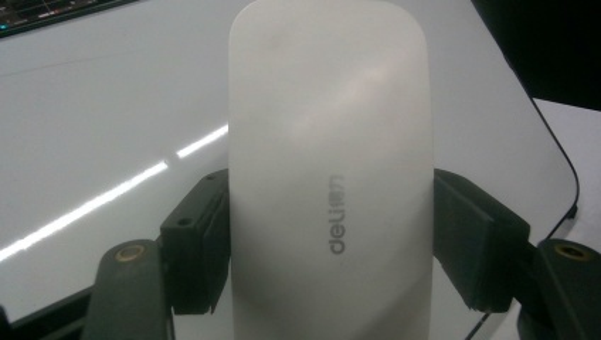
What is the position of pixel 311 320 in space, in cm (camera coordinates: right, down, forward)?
(0.3, 4.3, 8.8)

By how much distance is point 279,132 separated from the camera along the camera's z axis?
0.087 m

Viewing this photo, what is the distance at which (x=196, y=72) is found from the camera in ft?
0.599

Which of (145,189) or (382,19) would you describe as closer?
(382,19)

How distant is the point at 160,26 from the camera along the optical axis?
0.183m

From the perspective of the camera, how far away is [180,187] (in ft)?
0.539

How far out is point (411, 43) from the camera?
0.093 m

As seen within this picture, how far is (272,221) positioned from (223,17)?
0.163 meters

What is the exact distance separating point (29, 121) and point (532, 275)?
0.204m

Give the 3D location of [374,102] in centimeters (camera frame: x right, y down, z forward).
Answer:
(2.2, -2.0, 9.0)

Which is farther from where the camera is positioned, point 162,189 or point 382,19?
point 162,189

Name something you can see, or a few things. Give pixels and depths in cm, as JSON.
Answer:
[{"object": "eraser", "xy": [329, 170], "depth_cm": 8.7}]

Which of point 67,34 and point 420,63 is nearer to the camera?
point 420,63

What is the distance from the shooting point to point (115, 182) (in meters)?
0.156

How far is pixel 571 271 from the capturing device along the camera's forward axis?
0.057 metres

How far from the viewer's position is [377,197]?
0.290 feet

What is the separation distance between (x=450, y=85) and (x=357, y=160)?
0.674 ft

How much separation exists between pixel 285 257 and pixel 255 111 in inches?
1.67
